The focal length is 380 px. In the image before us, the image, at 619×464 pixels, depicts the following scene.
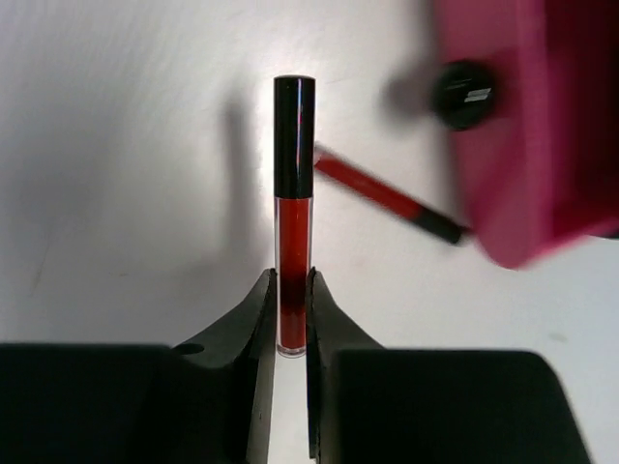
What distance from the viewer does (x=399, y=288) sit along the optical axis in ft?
0.759

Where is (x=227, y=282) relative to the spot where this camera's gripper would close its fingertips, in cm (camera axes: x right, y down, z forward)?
(-3.5, 0.6, 4.3)

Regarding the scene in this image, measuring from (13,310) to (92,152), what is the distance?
0.252 ft

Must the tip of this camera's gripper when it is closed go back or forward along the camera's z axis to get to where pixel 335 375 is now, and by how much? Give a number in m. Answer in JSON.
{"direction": "back", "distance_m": 0.116}

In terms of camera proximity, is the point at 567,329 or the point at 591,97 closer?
the point at 591,97

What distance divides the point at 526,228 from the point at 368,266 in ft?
0.276

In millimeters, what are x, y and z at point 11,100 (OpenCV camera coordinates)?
(-115, -53, 144)

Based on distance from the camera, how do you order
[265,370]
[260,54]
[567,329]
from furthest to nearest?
[567,329] → [260,54] → [265,370]

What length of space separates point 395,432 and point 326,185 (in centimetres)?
17.4

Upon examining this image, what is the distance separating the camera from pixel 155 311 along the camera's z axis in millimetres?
183

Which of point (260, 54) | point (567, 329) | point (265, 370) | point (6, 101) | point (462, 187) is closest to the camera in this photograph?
point (265, 370)

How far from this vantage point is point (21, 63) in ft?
0.469

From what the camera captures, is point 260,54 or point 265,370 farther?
point 260,54

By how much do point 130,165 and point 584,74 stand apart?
0.797 feet

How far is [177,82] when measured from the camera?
0.534 feet

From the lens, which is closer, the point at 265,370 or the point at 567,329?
the point at 265,370

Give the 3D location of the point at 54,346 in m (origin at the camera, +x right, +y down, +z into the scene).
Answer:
(-0.023, 0.010, 0.034)

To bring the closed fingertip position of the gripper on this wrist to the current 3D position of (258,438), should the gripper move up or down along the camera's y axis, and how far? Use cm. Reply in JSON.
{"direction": "down", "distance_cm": 2.3}

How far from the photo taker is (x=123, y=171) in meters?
0.164

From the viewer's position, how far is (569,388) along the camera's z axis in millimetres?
320

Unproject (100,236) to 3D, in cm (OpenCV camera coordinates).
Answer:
(-9.3, -0.1, 16.7)

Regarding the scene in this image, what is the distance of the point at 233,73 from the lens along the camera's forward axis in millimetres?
170

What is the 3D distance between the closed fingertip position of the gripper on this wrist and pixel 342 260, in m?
0.068

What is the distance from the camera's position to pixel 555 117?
0.704 ft

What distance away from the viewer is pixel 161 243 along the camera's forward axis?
0.579 feet

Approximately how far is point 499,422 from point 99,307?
0.602 feet

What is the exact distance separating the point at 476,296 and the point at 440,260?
44 mm
